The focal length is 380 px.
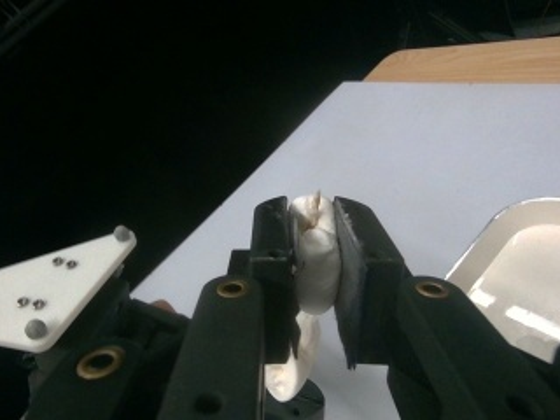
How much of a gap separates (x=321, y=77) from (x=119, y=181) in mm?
684

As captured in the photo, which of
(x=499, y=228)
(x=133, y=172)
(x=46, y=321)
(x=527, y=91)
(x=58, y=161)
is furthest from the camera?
(x=133, y=172)

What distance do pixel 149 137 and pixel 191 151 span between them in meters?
0.120

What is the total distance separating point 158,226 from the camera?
1.074m

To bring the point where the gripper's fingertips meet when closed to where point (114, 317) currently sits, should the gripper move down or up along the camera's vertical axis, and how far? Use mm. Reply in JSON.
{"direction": "down", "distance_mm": 42}

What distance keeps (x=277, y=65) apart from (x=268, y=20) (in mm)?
125

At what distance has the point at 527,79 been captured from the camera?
372mm

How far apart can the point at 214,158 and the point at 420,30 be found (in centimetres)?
86.8

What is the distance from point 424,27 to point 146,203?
3.632 feet

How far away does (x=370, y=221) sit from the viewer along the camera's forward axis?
91 millimetres

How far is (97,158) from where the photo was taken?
37.76 inches

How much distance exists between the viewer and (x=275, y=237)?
8.6 centimetres

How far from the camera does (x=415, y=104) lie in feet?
1.360

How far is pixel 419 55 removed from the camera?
52.3 cm

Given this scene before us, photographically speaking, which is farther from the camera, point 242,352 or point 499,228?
point 499,228

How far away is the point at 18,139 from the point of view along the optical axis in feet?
2.865

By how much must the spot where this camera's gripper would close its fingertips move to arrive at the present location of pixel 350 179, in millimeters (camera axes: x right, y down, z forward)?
(65, -38, 276)

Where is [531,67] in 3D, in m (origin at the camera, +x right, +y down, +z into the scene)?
(0.250, -0.142, 0.381)

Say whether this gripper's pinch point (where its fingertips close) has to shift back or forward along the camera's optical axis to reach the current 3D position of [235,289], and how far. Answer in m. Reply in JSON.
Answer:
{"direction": "back", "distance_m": 0.041}

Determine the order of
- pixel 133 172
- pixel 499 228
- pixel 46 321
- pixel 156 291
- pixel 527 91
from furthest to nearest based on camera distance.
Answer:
pixel 133 172, pixel 156 291, pixel 527 91, pixel 499 228, pixel 46 321

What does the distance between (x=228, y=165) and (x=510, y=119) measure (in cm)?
87.5

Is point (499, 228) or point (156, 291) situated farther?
point (156, 291)

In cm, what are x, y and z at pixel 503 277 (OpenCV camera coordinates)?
(13.7, 4.2, 23.6)

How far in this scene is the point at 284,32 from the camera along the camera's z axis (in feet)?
3.664

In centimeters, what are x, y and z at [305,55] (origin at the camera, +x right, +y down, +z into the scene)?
(7.7, -47.5, 116.6)

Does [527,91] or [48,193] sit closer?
[527,91]

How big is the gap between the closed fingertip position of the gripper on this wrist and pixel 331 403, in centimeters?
17.8
